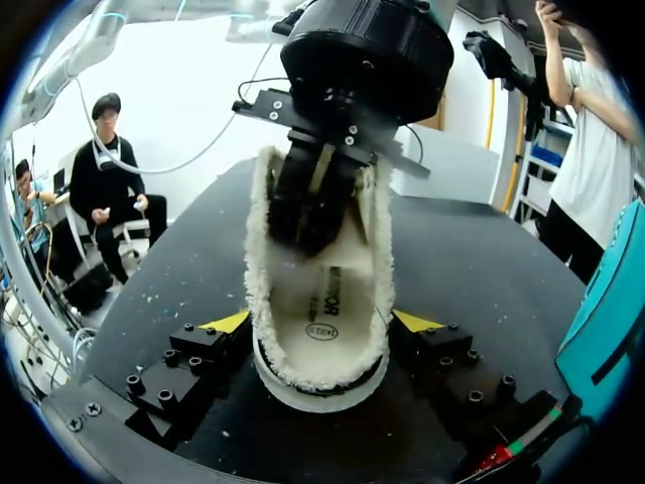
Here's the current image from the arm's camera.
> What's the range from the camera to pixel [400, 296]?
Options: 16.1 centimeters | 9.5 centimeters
16.1 centimeters
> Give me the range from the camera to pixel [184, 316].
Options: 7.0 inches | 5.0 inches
5.0 inches
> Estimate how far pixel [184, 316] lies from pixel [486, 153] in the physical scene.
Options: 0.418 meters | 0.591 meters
0.591 meters
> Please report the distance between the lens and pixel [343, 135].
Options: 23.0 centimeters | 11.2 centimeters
11.2 centimeters
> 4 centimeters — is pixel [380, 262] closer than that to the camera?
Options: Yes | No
No
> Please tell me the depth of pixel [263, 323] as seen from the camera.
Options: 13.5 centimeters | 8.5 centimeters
8.5 centimeters
